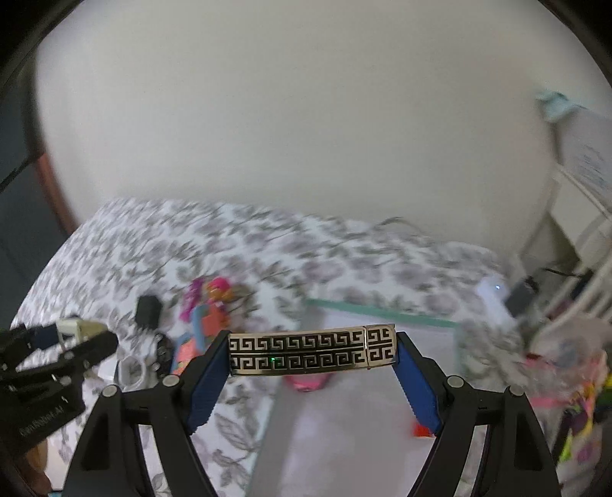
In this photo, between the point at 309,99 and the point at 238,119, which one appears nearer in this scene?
the point at 309,99

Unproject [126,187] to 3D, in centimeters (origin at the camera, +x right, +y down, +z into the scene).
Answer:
(-66.2, -29.5, 61.8)

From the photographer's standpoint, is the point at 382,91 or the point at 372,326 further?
the point at 382,91

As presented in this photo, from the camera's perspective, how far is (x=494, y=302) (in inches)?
13.05

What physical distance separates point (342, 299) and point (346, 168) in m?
0.275

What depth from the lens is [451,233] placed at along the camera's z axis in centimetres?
48.6

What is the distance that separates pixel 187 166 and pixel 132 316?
41.2 cm

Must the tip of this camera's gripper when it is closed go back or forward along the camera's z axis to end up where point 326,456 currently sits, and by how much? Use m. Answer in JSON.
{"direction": "forward", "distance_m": 0.079}

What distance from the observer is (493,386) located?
0.248m

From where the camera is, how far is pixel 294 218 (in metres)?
0.502

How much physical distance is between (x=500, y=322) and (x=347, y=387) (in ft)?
1.011

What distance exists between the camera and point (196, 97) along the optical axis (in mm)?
388

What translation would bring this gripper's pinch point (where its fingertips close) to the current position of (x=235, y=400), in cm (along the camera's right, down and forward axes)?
(-9.6, 12.9, 12.6)

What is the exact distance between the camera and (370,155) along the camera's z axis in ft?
1.393

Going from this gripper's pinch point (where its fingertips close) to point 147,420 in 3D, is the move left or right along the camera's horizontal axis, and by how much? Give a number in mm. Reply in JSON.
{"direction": "left", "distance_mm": 57}

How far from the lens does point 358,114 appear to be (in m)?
0.371

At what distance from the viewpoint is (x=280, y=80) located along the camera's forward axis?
1.140 feet

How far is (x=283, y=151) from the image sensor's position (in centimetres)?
45.9

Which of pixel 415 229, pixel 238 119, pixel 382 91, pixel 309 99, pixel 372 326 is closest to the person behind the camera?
pixel 372 326

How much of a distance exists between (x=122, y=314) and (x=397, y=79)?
65.7 centimetres

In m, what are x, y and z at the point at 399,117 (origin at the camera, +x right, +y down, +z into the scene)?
(0.168, -0.286, 0.354)

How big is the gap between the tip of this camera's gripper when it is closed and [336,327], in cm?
20.6

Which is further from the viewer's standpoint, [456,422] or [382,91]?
[382,91]

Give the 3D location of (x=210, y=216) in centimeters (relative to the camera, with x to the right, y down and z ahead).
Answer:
(-23.5, -12.4, 51.0)

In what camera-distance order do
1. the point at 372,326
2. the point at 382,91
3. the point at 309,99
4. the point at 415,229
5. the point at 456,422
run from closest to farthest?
1. the point at 456,422
2. the point at 372,326
3. the point at 382,91
4. the point at 309,99
5. the point at 415,229

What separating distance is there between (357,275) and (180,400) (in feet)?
1.176

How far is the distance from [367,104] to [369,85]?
0.040 metres
